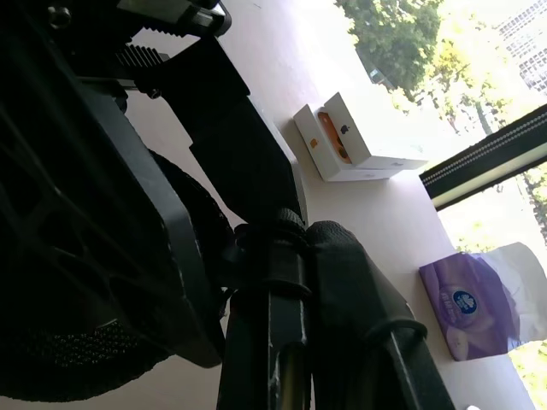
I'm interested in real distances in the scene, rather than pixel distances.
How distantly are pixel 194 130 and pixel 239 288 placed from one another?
0.06 m

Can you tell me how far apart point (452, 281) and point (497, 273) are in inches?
1.87

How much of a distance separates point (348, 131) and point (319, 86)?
5.35 inches

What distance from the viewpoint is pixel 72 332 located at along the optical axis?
8.7cm

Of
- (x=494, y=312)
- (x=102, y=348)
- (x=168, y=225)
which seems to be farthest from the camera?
(x=494, y=312)

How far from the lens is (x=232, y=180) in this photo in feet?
0.37

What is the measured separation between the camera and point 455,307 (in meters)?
0.39

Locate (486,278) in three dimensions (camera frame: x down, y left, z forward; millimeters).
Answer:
(85, -250, 373)

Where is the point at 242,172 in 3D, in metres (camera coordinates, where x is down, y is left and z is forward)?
(-0.011, 0.008, 0.111)

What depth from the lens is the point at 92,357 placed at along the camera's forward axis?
9.1cm

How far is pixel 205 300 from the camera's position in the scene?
67 mm

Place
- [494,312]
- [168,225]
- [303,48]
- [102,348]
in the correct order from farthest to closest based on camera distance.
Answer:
[303,48] → [494,312] → [102,348] → [168,225]

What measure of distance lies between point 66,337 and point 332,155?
321 mm

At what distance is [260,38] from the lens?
43.8 cm

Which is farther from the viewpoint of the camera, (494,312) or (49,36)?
(494,312)

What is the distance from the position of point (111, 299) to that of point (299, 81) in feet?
1.42

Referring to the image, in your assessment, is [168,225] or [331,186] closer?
[168,225]

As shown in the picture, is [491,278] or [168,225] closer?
[168,225]

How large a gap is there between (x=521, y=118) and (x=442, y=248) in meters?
0.32

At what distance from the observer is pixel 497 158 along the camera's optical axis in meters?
0.64

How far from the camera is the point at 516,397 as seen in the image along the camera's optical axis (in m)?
0.44

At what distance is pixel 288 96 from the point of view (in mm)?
416

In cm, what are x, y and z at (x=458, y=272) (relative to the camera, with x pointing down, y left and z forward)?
(8.1, -22.7, 39.1)
